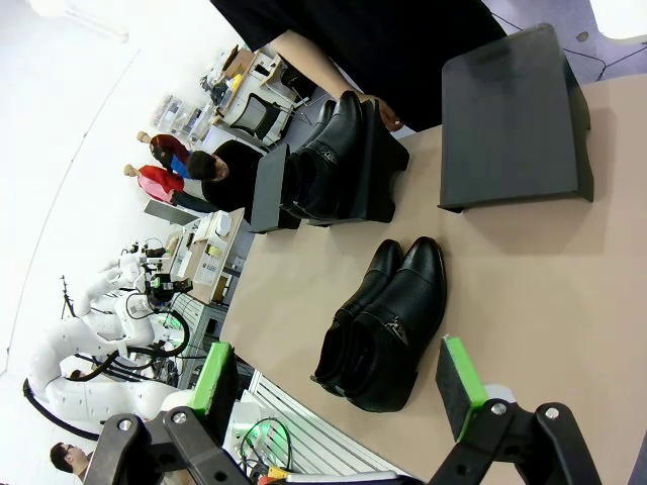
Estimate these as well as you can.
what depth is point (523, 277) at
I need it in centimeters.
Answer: 42.0
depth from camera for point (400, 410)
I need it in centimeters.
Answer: 49.4
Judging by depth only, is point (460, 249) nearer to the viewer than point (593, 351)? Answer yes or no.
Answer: No
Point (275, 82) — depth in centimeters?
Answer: 432.2
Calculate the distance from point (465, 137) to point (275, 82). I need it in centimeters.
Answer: 439.7
